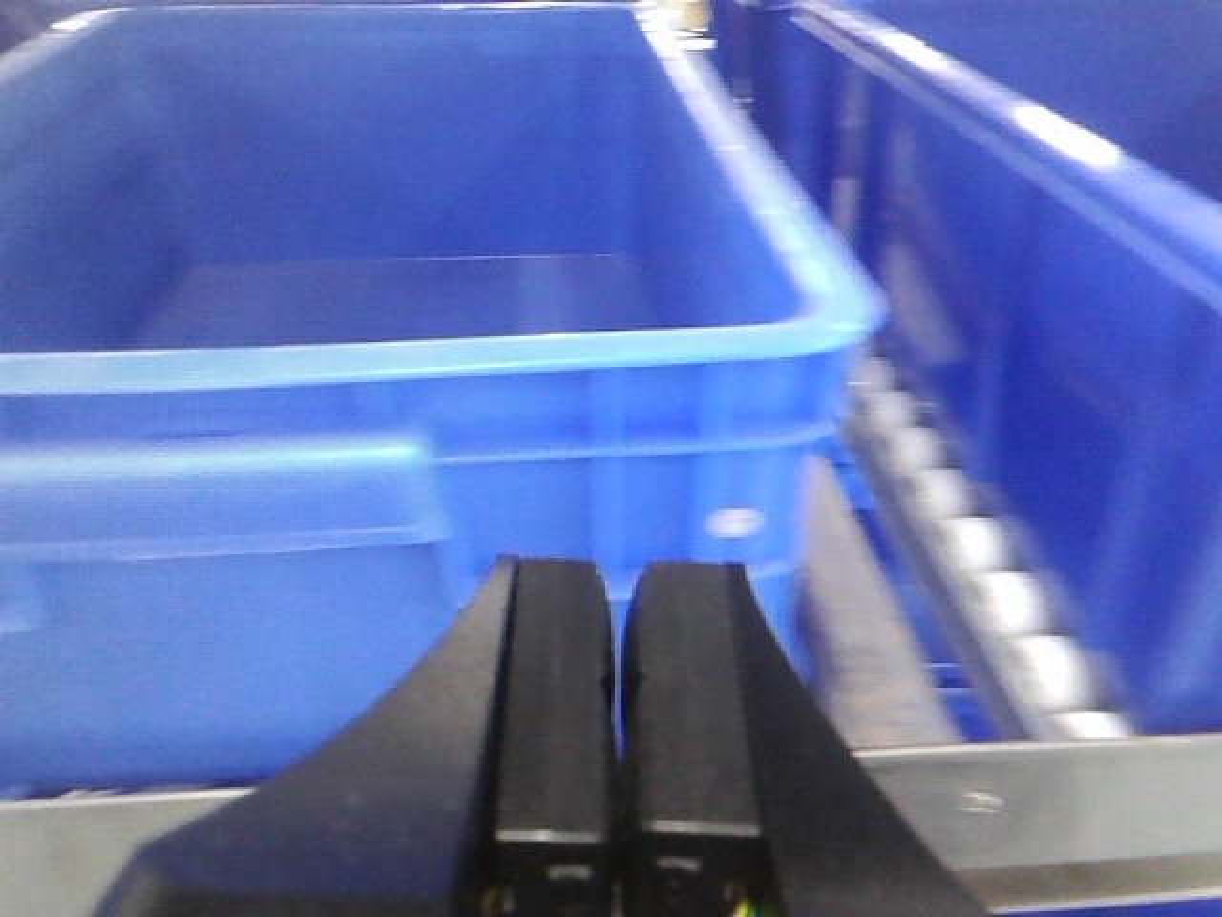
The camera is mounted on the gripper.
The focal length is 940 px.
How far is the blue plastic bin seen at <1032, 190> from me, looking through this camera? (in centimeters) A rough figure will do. 35cm.
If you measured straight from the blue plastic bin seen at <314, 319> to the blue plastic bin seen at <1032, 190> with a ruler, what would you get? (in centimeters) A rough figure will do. I get 38cm.
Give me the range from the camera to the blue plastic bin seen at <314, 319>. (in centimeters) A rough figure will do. Close to 55cm.
